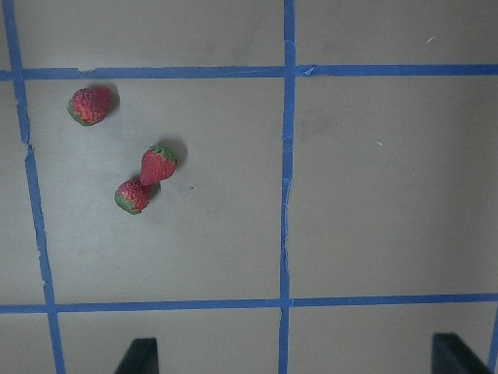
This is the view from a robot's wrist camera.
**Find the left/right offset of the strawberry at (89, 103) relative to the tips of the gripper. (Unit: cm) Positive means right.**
-15.8

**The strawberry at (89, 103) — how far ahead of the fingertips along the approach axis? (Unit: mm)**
233

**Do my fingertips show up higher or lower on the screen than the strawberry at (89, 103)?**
lower

